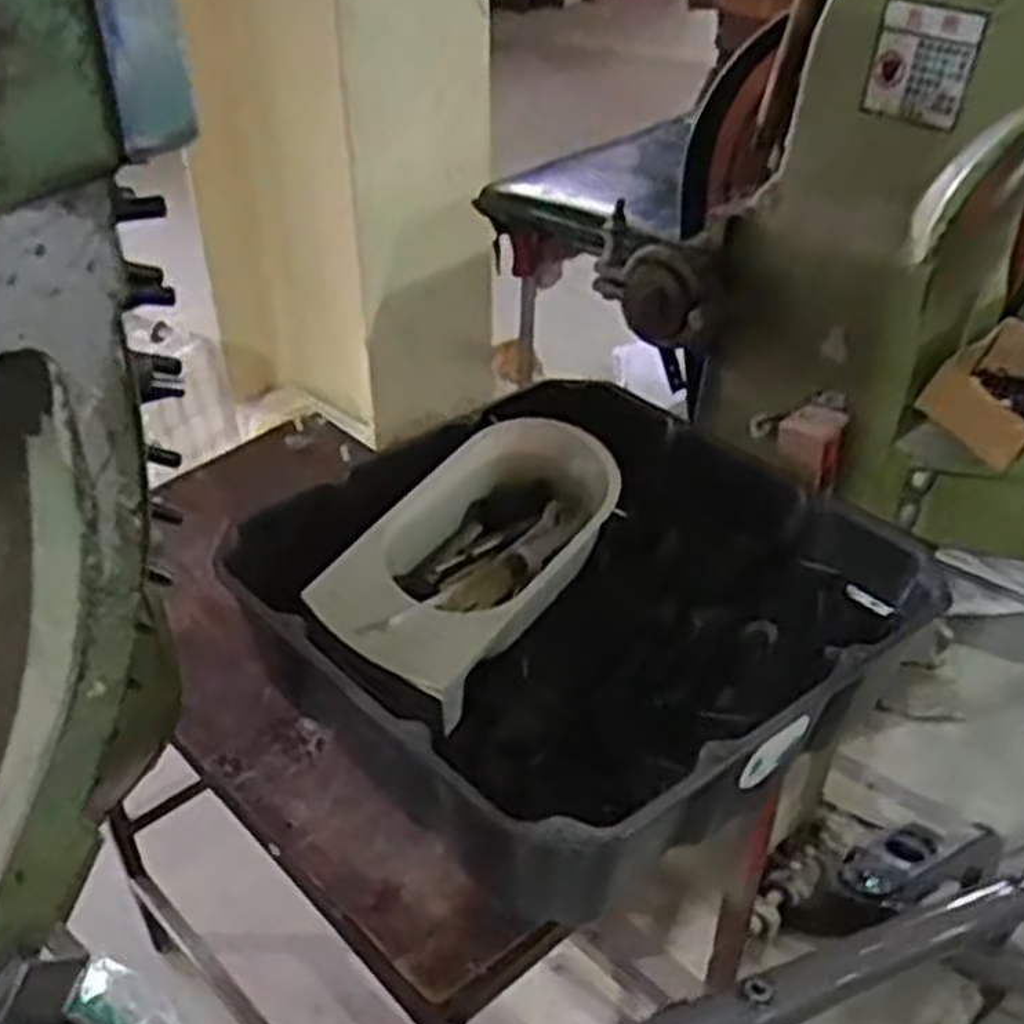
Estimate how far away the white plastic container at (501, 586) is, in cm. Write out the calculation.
Endpoints: (582, 429), (377, 666)
True span ≈ 25.9 cm
Span in the image = √((582 - 377)² + (666 - 429)²) = 313 px
Focal length ≈ 1080 px
Depth = focal length · true span / span in the image = 1080 · 25.9 / 313 = 89.4 cm
